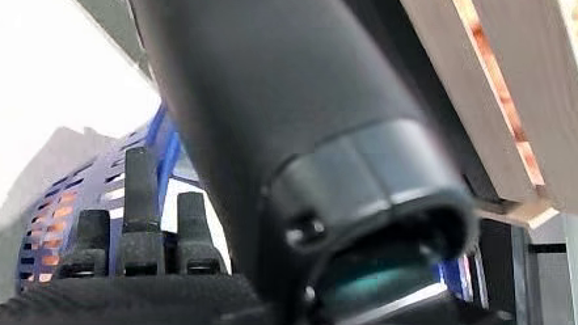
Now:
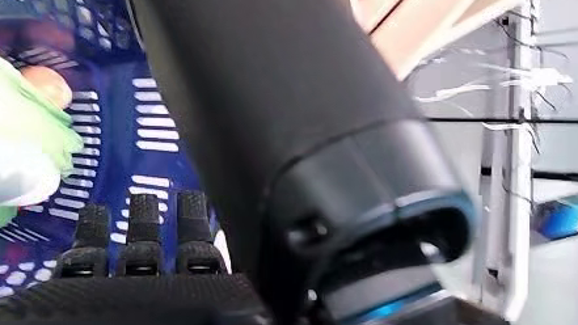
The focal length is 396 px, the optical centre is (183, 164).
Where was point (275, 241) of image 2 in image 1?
on the gripper
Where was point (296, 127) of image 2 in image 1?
on the gripper
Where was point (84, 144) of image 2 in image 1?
hidden
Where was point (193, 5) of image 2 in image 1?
on the gripper
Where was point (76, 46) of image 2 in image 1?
hidden
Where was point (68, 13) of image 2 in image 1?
hidden
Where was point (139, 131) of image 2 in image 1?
hidden
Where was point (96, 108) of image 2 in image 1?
hidden
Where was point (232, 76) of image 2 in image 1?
on the gripper
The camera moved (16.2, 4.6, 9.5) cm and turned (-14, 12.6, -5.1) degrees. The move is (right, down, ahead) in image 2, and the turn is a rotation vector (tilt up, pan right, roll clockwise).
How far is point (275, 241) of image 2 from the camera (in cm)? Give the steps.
Match in image 1: it moves with the camera, so can't triangulate
Estimated depth ≈ 5.3 cm
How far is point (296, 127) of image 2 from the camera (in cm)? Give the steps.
Match in image 1: it moves with the camera, so can't triangulate
Estimated depth ≈ 5.2 cm
